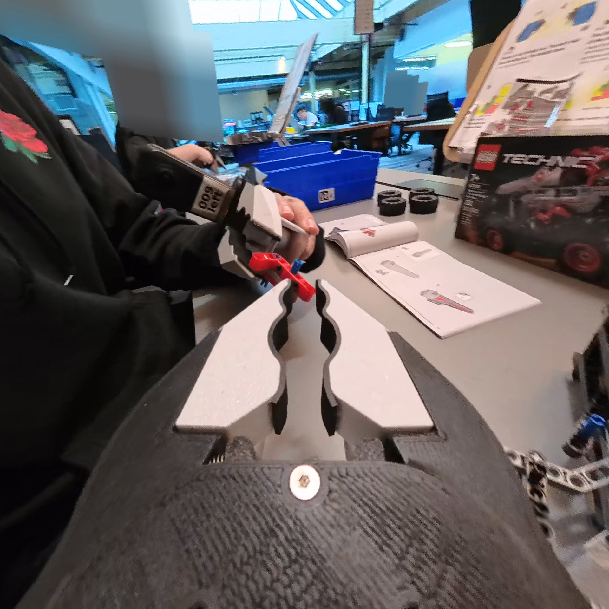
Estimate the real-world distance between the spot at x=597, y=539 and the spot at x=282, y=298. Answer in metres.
It's about 0.168 m.
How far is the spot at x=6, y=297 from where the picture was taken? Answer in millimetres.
Close to 179 mm.
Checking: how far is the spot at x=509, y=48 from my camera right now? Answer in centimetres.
Approximately 44.7 cm.
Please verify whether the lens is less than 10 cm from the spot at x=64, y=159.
Nope.
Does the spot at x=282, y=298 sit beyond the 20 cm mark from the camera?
Nope.
